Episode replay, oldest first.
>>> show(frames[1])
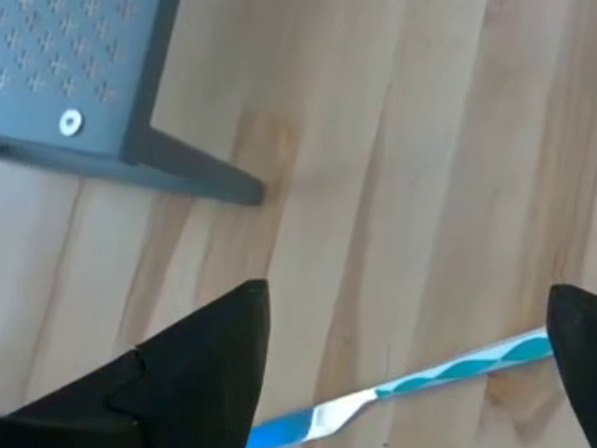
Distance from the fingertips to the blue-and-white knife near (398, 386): 20.2 cm.
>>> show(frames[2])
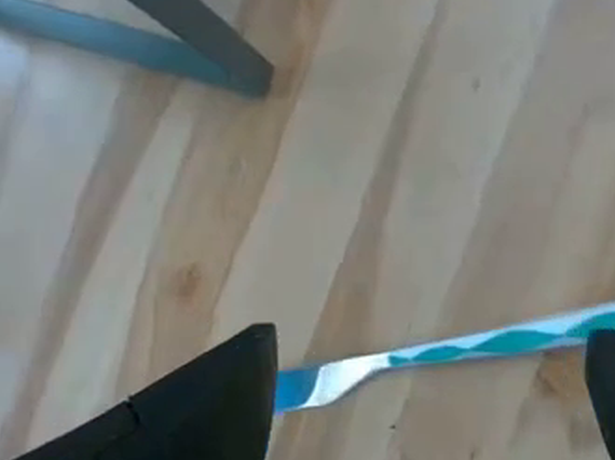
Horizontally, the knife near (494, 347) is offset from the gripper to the right.
